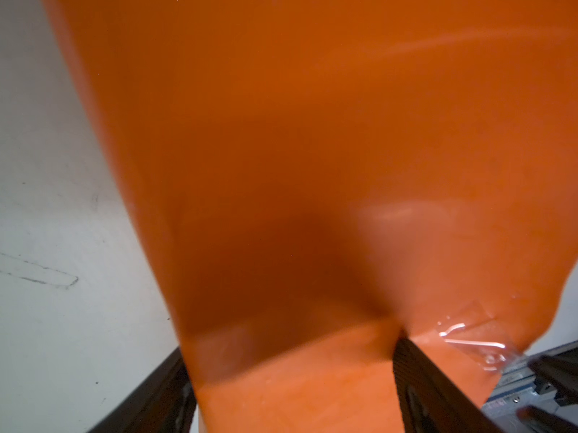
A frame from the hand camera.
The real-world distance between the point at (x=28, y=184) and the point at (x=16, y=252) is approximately 3.9cm.
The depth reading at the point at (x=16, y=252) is 12.8cm.
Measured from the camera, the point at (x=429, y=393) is 6.9cm away.
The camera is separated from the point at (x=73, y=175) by 11.5cm.
